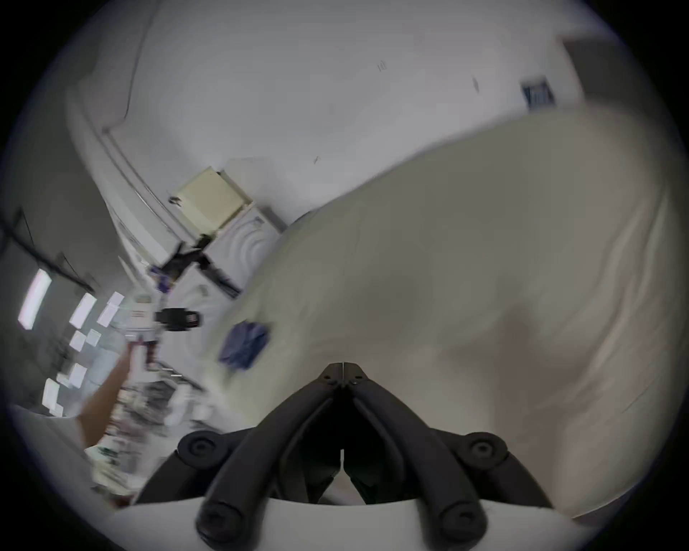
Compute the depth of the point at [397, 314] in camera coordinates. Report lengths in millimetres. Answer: Somewhere near 317 millimetres.
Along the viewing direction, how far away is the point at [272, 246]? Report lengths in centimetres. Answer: It's about 144.8 centimetres away.
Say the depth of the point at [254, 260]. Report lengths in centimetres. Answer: About 131.6 centimetres from the camera.
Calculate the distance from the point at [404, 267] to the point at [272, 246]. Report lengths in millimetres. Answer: 1266 millimetres
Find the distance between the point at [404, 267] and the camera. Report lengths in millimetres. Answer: The depth is 382 millimetres.
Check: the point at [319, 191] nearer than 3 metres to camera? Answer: yes
